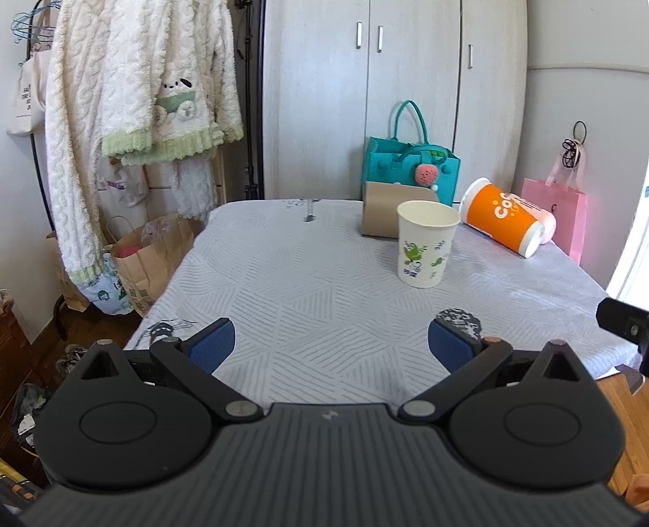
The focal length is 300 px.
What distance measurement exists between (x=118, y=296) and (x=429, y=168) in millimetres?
1156

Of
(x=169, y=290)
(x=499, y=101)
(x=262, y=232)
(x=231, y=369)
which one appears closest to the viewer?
(x=231, y=369)

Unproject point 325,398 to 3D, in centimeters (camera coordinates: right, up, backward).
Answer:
(-0.1, -10.3, -19.4)

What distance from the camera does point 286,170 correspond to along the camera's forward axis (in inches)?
39.98

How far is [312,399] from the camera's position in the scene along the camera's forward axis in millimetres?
192

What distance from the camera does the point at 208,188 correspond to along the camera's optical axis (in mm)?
1003

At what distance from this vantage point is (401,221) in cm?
30.1

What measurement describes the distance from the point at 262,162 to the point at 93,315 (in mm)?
996

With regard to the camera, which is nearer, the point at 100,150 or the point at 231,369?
the point at 231,369

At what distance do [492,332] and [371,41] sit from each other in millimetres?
965

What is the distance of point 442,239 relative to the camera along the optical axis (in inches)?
11.32

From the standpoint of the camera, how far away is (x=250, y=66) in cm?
101.3

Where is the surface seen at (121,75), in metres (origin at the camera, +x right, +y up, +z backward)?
(-0.416, 0.354, -0.424)

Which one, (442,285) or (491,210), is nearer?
(442,285)

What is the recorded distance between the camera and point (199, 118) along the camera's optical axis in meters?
0.638

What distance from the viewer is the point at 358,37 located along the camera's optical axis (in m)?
0.817

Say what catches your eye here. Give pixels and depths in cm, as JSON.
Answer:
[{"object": "rack", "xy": [249, 101], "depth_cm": 106.3}, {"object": "grey patterned tablecloth", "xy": [308, 283], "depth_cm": 32.1}, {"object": "teal felt bag", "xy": [412, 170], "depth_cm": 85.7}, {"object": "brown box", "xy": [389, 213], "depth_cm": 39.4}, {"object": "orange cup", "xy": [501, 216], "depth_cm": 40.8}]

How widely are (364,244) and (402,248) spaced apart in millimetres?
95
